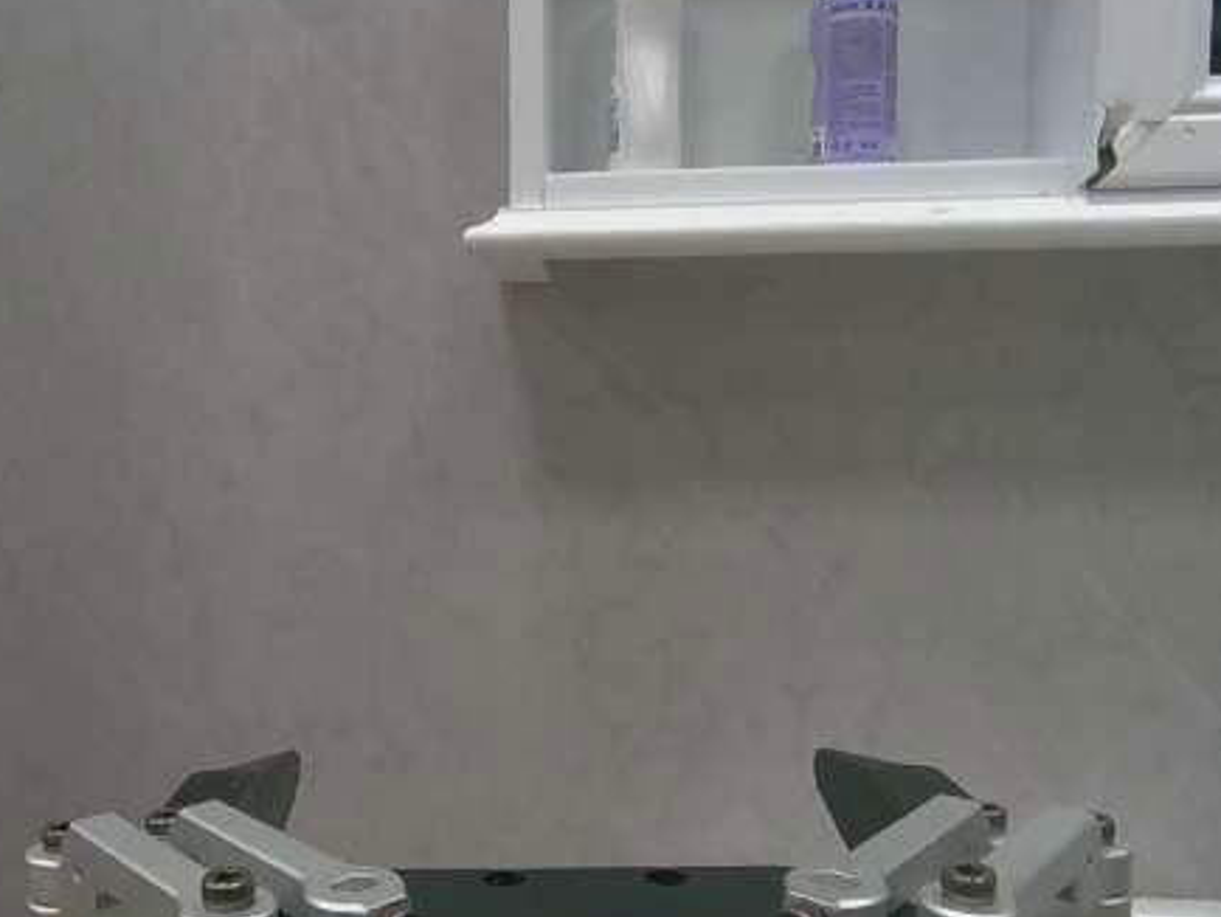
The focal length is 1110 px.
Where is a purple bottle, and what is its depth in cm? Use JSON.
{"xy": [856, 9], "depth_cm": 55.5}
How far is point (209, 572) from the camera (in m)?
0.697
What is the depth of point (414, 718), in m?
0.689
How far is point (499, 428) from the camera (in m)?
0.665
